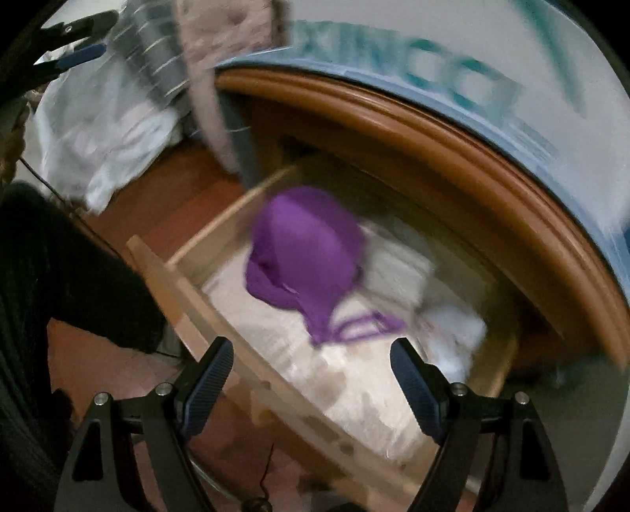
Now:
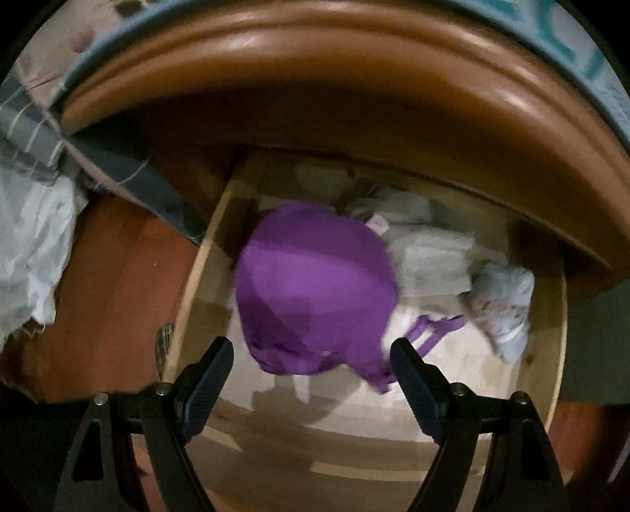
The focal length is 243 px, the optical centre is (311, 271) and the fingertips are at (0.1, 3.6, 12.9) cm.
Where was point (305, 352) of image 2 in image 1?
[278, 282]
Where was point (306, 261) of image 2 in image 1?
[313, 220]
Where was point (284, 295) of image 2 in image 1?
[284, 232]
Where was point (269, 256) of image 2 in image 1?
[292, 207]
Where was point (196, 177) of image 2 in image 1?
[272, 151]
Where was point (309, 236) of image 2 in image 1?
[322, 210]
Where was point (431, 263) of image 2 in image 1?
[394, 270]
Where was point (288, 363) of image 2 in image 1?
[263, 283]
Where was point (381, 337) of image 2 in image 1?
[336, 306]
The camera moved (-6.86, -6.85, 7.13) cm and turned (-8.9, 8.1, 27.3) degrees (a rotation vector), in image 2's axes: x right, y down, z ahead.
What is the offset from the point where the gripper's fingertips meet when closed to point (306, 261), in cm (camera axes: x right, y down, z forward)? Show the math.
Match in image 1: (313, 220)
Lens distortion: small
With the camera's turn undone = (313, 220) rotated by (8.9, -8.1, -27.3) degrees = (245, 193)
Parallax in y = 193 − 261 = -68 px
Pixels from centre = 193 − 271 = -78 px
Depth = (focal length × move down − pixels from centre × move ahead) / parallax = (243 × (-6.85) − (-78) × 7.13) / (-68) = (-1664.55 − (-556.14)) / (-68) = -1108.41 / (-68) = 16.3 cm
Right of the camera = (x − centre x) × depth / focal length = (306 − 311) × 16.3 / 243 = -0.3 cm
Down from the camera = (y − centre y) × depth / focal length = (261 − 271) × 16.3 / 243 = -0.7 cm
From the fingertips = (right, down, depth) − fingertips = (-0.3, -0.7, 16.3) − (0.1, 3.6, 12.9) = (-0.4, -4.3, 3.4) cm
If I closed now, would that point be between the fingertips? no
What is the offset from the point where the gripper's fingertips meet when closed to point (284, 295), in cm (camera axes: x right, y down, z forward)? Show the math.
Match in image 1: (284, 232)
Lens distortion: small
With the camera's turn undone = (284, 232) rotated by (8.9, -8.1, -27.3) degrees = (223, 218)
Parallax in y = 218 − 295 = -77 px
Pixels from centre = 218 − 271 = -53 px
Depth = (focal length × move down − pixels from centre × move ahead) / parallax = (243 × (-6.85) − (-53) × 7.13) / (-77) = (-1664.55 − (-377.89)) / (-77) = -1286.66 / (-77) = 16.7 cm
Right of the camera = (x − centre x) × depth / focal length = (284 − 311) × 16.7 / 243 = -1.9 cm
Down from the camera = (y − centre y) × depth / focal length = (295 − 271) × 16.7 / 243 = 1.6 cm
From the fingertips = (right, down, depth) − fingertips = (-1.9, 1.6, 16.7) − (0.1, 3.6, 12.9) = (-2.0, -2.0, 3.8) cm
If I closed now, would that point be between the fingertips? no
